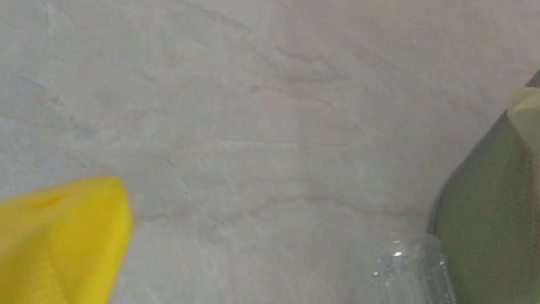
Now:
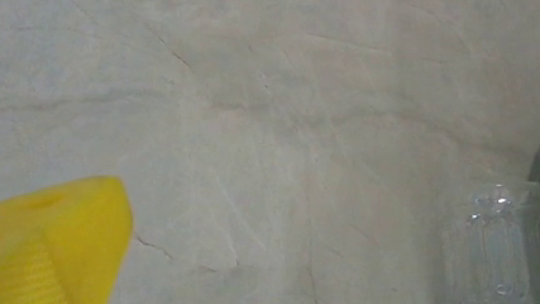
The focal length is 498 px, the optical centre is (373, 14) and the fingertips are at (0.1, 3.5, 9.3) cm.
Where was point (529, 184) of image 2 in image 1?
[421, 237]
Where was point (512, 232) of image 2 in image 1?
[408, 280]
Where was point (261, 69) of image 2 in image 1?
[180, 177]
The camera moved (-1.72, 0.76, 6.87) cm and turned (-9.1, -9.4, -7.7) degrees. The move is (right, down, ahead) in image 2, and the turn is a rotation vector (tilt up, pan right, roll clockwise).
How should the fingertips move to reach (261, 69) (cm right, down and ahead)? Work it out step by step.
In image 1: (180, 177)
Lens distortion: small
Without the rotation = (180, 177) rotated by (9.1, 9.4, 7.7) degrees = (261, 68)
Shift in y = 68 − 69 = -1 px, too small to triangulate
Depth ≈ 31.9 cm
Right of the camera = (x − centre x) × depth ÷ focal length = (261 − 373) × 31.9 ÷ 498 = -7.2 cm
Down from the camera = (y − centre y) × depth ÷ focal length = (69 − 14) × 31.9 ÷ 498 = 3.5 cm
From the fingertips = (right, down, depth) − fingertips = (-7.2, 3.5, 31.9) − (0.1, 3.5, 9.3) = (-7.3, 0.0, 22.6) cm
Would closing now pinch that exact spot? no
